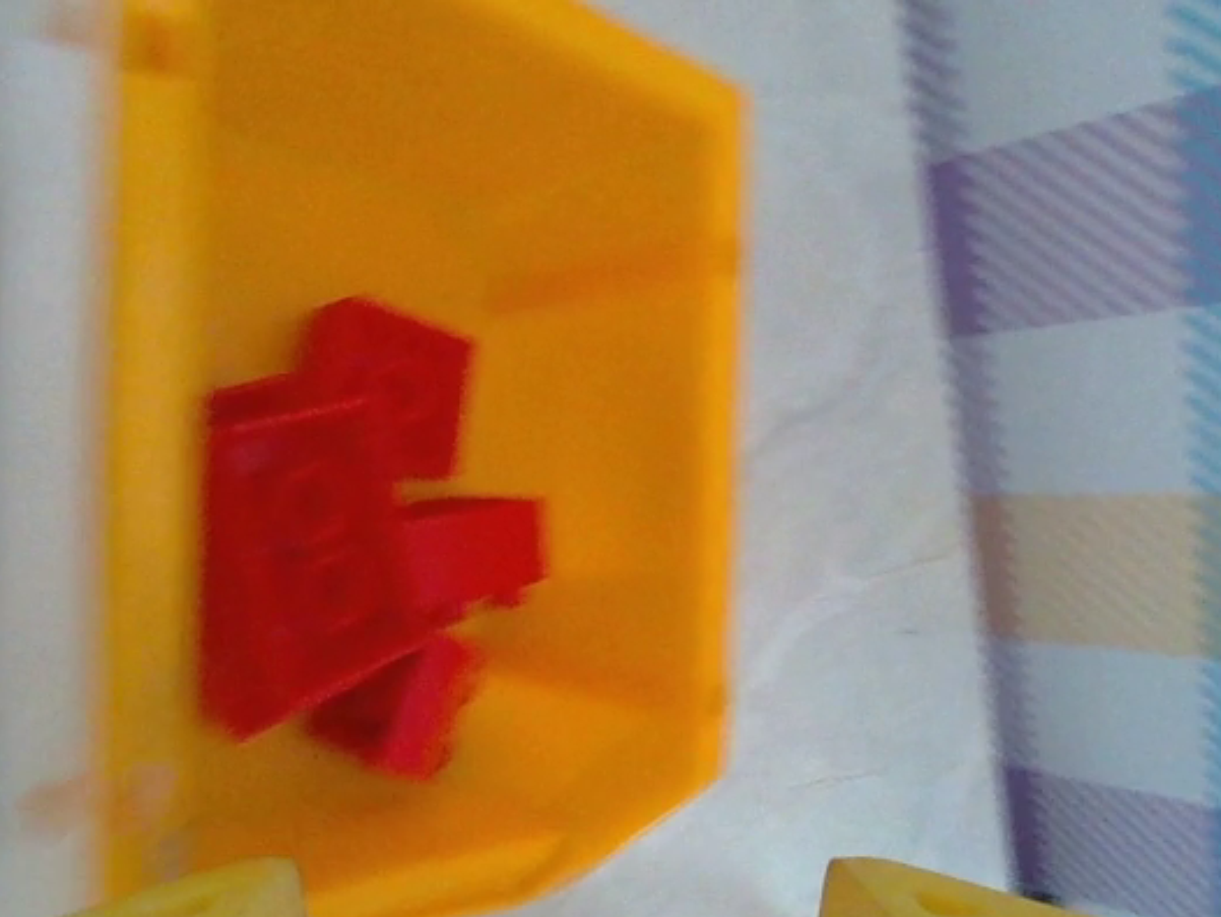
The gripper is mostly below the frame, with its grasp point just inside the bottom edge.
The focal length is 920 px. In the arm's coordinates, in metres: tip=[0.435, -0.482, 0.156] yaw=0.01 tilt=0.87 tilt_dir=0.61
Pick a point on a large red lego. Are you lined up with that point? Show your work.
Large red lego: at (365, 349)
Spot straight below the gripper: (128, 736)
Offset right in the image ≈ 0.038 m
Offset up in the image ≈ 0.078 m
Image right, in the arm's axes = (cos(yaw), sin(yaw)) = (cos(0.01), sin(0.01)) = (1.000, 0.010)
Image up, in the arm's axes = (-sin(yaw), cos(yaw)) = (-0.010, 1.000)
Move = offset right × image right + offset up × image up = 0.038 × (1.000, 0.010) + 0.078 × (-0.010, 1.000) = (0.037, 0.078) m
Target = tip + move = (0.435, -0.482) + (0.037, 0.078) = (0.472, -0.404) m
Length of the move = √(0.037² + 0.078²) = 0.086 m
Lined up (within 0.02 m)? 0.086 ≥ 0.02, so no
